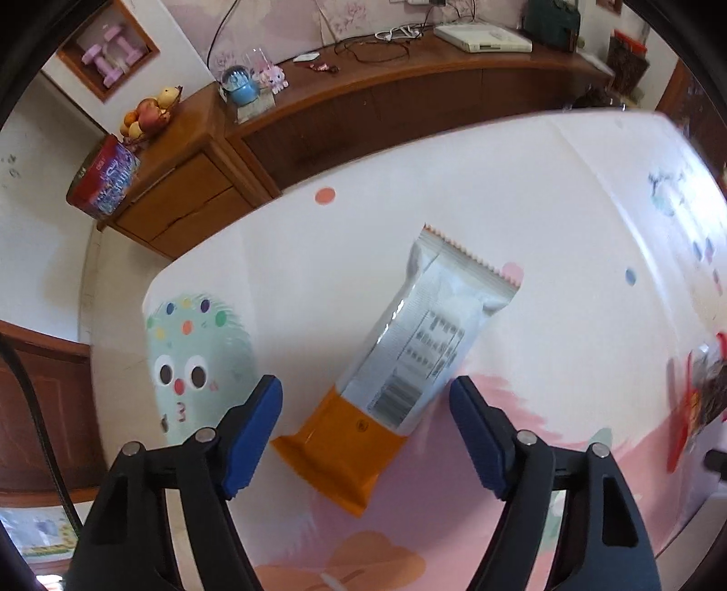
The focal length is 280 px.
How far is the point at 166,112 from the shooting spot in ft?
1.786

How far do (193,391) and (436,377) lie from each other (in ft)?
0.467

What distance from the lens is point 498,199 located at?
13.7 centimetres

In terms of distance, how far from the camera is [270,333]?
5.66 inches

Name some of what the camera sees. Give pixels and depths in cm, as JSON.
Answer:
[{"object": "cartoon-printed cloth", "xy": [568, 218], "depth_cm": 12.6}, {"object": "silver-and-orange foil snack bar wrapper", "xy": [400, 359], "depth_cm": 10.8}]

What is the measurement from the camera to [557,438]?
4.04 inches

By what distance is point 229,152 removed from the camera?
66.6cm

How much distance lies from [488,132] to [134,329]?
1500mm

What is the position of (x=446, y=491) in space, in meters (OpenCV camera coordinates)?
(0.040, 0.087, 0.108)

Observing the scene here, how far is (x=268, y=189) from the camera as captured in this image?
3.104ft

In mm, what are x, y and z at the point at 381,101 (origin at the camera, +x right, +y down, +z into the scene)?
(67, -666, 725)

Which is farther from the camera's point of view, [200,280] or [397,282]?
[200,280]

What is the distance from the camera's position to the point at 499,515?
9.8cm

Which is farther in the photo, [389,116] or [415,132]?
[415,132]

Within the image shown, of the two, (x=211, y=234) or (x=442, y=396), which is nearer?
(x=442, y=396)

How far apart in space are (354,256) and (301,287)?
1.29 inches

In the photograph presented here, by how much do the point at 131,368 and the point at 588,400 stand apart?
5.021 ft

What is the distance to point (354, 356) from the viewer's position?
0.132 meters
